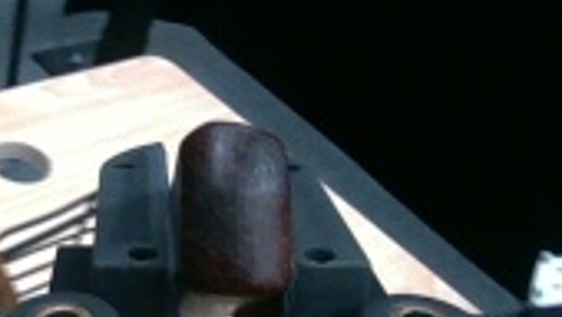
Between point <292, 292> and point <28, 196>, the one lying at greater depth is point <28, 196>.
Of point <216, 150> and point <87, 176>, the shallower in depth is point <216, 150>.
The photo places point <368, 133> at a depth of 138.2 centimeters.
